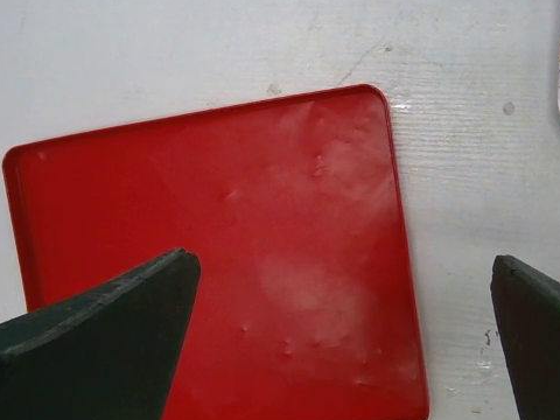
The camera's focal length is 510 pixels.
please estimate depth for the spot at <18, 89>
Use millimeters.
About 361 mm

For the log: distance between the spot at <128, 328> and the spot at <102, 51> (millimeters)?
About 272 mm

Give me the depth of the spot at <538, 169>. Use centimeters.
About 26.2 cm

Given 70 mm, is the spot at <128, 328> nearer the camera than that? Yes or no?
No

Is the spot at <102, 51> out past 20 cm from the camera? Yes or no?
Yes

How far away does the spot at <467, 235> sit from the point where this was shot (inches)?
About 10.9 in

